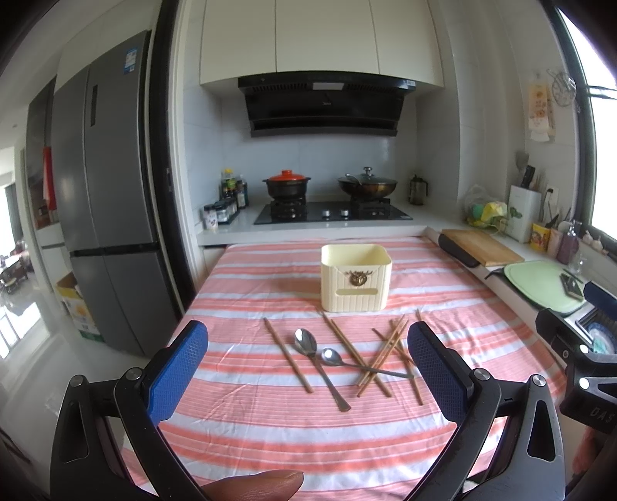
- farther from camera: point (318, 219) or point (458, 262)? Answer in a sentence.
- It's point (318, 219).
- Need the farther of point (378, 402) and point (434, 117) from the camera. Answer in a sentence.
- The farther one is point (434, 117).
- Between point (250, 449) and point (318, 219), what's the distance? Round it. Tell me briefly.
- Around 97 cm.
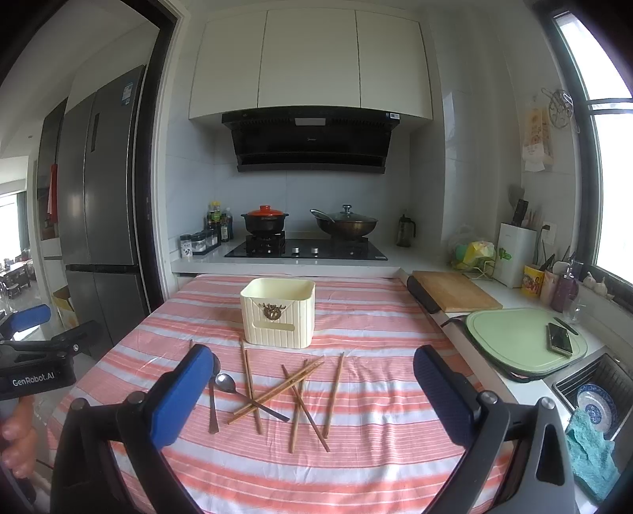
- farther from camera: point (225, 299) or point (364, 368)? Answer in a sentence.
- It's point (225, 299).
- Need the farther of point (392, 120) and point (475, 324) from the camera. Answer in a sentence.
- The farther one is point (392, 120).
- Between point (364, 368) and point (214, 238), what's the distance? Round it. Tell me briefly.
- Around 113 cm.
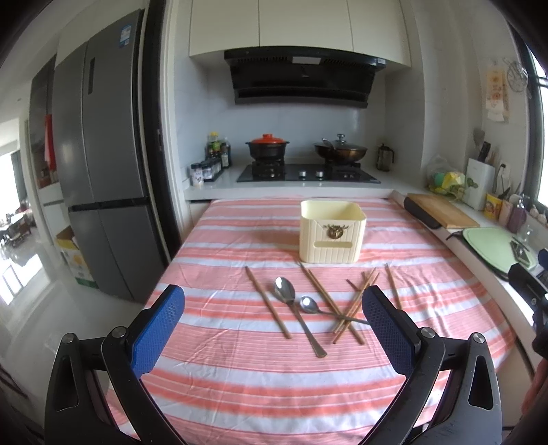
- farther from camera: point (164, 257) or point (333, 214)? Answer in a sentence.
- It's point (164, 257).
- Need the farther of point (415, 287) and point (210, 361) from the camera. Answer in a sentence.
- The farther one is point (415, 287).
- Between point (434, 129) and point (371, 232), what's the distance? Round it. Tell me briefly.
- Around 83 cm.
